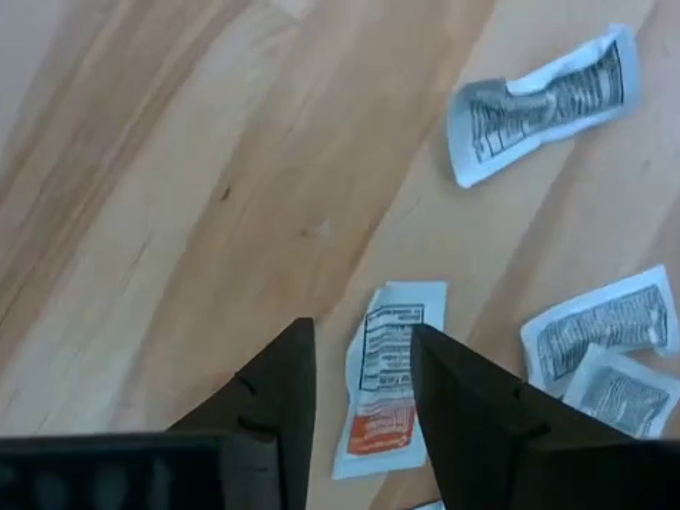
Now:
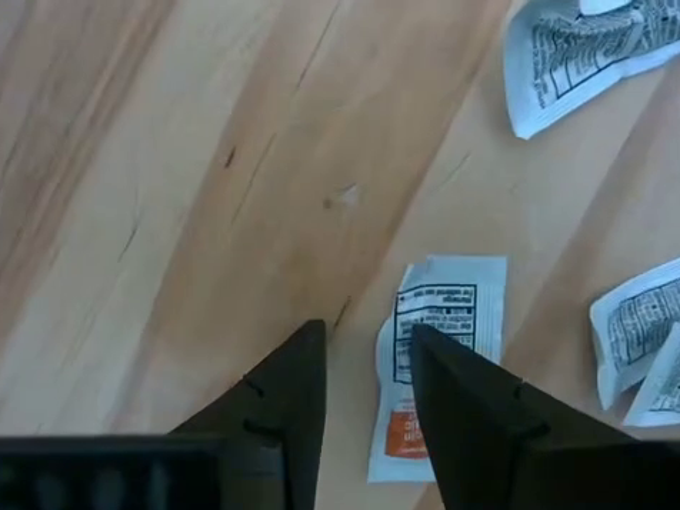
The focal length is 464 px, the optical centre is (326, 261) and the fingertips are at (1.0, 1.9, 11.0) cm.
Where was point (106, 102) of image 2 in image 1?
[128, 146]
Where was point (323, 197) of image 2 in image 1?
[301, 228]
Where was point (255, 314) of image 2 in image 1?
[240, 324]
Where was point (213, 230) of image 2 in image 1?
[209, 252]
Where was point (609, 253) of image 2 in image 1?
[536, 284]
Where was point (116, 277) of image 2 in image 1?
[124, 288]
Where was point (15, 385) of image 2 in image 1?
[28, 378]
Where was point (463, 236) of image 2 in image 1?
[415, 265]
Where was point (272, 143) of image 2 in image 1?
[261, 183]
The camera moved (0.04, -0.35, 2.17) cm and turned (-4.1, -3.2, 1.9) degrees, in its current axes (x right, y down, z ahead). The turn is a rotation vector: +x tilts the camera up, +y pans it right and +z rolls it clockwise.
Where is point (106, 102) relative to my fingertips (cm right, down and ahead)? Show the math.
Match in image 1: (128, 146)
Lens distortion: small
With the camera's turn undone = (128, 146) rotated by (4.1, 3.2, -1.9) degrees = (150, 119)
Parallax in x = 150 - 106 = 44 px
Pixels from centre = 150 - 326 = -176 px
Depth = (focal length × move right - pixels from centre × move ahead) / parallax = (464 × 0.04 - (-176) × 2.17) / 44 = (18.56 - (-381.92)) / 44 = 400.48 / 44 = 9.1 cm
Right of the camera = (x - centre x) × depth / focal length = (106 - 326) × 9.1 / 464 = -4.3 cm
Down from the camera = (y - centre y) × depth / focal length = (102 - 261) × 9.1 / 464 = -3.1 cm
From the fingertips = (right, down, depth) - fingertips = (-4.3, -3.1, 9.1) - (1.0, 1.9, 11.0) = (-5.3, -5.0, -1.9) cm
Between the fingers? no
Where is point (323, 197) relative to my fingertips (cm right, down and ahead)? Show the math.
Match in image 1: (301, 228)
Lens distortion: small
With the camera's turn undone = (301, 228) rotated by (4.1, 3.2, -1.9) degrees = (325, 195)
Parallax in x = 325 - 323 = 2 px, too small to triangulate
Estimated depth ≈ 10.2 cm
Right of the camera = (x - centre x) × depth / focal length = (323 - 326) × 10.2 / 464 = -0.1 cm
Down from the camera = (y - centre y) × depth / focal length = (197 - 261) × 10.2 / 464 = -1.4 cm
From the fingertips = (right, down, depth) - fingertips = (-0.1, -1.4, 10.2) - (1.0, 1.9, 11.0) = (-1.1, -3.3, -0.8) cm
Between the fingers? no
